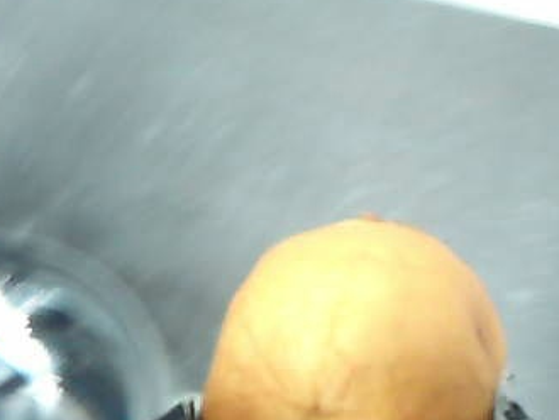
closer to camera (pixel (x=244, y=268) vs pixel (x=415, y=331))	pixel (x=415, y=331)
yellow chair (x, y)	not visible
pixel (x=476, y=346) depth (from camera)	11.6 centimeters
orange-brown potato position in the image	(x=348, y=376)
